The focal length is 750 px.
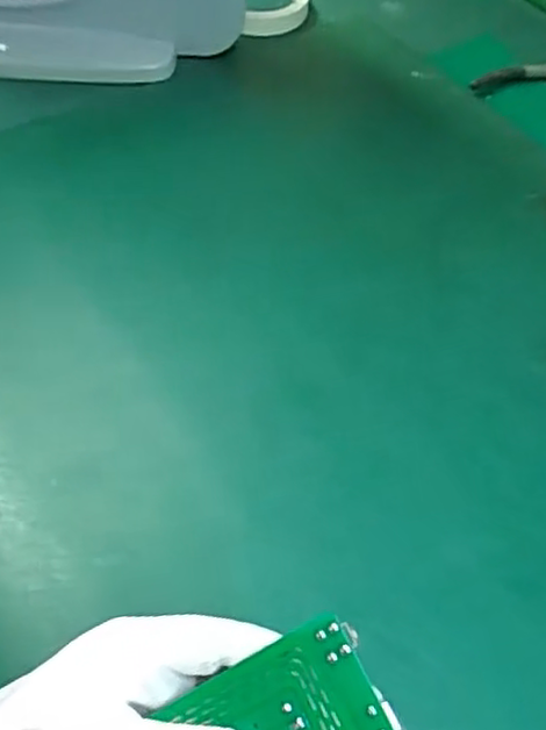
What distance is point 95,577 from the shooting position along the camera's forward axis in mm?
352

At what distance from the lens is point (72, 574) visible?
0.353m

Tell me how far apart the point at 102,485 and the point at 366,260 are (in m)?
0.235

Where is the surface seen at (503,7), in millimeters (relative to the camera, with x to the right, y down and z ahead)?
(220, -339, 728)

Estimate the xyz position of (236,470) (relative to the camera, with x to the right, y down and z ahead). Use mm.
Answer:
(-20, 56, 399)

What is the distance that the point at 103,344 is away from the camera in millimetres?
444

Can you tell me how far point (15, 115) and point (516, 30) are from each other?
1.466 ft

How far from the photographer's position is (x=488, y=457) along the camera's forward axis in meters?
0.420

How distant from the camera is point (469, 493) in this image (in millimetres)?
402

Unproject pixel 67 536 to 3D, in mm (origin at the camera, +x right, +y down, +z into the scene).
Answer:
(-100, 84, 367)

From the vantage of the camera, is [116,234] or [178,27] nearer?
[116,234]

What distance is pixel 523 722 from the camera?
0.327 meters

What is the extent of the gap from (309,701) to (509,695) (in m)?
0.142

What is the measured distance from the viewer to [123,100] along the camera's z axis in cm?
59.3

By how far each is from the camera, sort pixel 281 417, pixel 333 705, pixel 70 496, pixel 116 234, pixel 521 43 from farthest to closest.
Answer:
pixel 521 43
pixel 116 234
pixel 281 417
pixel 70 496
pixel 333 705

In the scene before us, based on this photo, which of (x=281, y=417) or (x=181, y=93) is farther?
(x=181, y=93)

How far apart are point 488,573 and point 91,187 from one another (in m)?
0.357

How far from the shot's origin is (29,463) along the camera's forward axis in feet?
1.292

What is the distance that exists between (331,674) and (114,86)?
0.500 meters

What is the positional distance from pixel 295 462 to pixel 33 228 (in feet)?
0.785

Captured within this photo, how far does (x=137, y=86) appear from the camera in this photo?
23.76 inches

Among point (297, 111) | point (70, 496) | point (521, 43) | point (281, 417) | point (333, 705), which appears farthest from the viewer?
point (521, 43)
